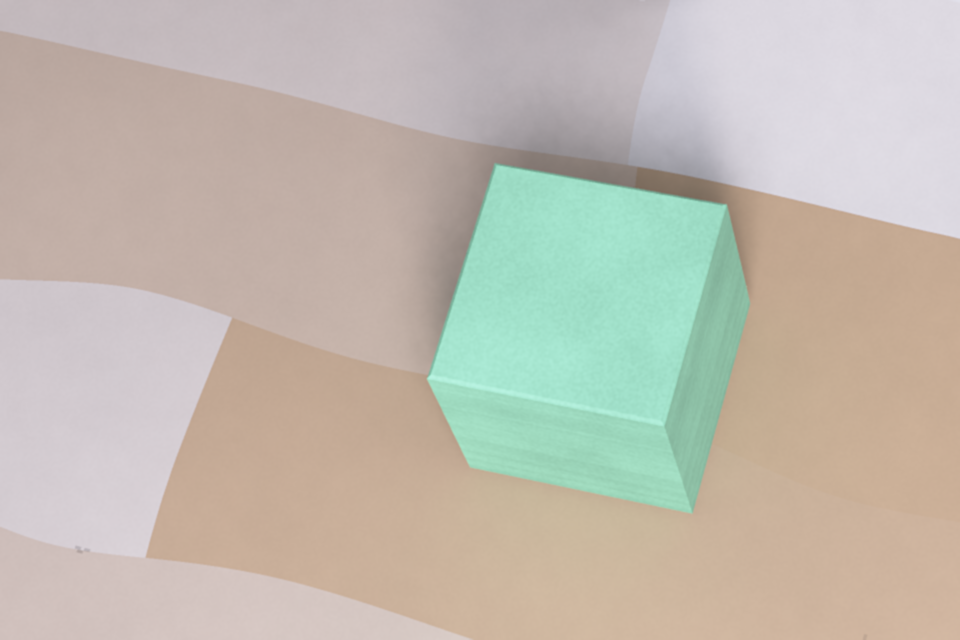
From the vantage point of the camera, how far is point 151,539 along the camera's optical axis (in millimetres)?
634

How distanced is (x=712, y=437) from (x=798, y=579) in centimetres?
3.5

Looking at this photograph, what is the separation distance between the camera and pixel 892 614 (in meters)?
0.600

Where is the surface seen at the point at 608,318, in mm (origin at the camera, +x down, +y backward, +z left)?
(0, -584, -24)

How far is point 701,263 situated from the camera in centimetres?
58.6

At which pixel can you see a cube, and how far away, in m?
(592,336), 0.584 m

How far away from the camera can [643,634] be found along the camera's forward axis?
607 millimetres

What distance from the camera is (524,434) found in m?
0.600

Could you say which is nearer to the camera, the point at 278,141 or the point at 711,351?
the point at 711,351

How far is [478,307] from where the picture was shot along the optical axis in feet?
1.937

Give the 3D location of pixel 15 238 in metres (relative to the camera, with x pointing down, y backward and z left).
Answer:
(-0.018, -0.670, 0.101)

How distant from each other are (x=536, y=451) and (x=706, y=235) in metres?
0.056

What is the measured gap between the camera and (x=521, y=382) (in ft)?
1.910

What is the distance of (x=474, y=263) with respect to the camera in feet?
1.950

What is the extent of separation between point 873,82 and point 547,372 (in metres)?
0.114

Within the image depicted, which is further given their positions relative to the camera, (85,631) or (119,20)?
(119,20)

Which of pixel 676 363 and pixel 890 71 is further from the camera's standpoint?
pixel 890 71

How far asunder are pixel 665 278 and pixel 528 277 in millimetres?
27
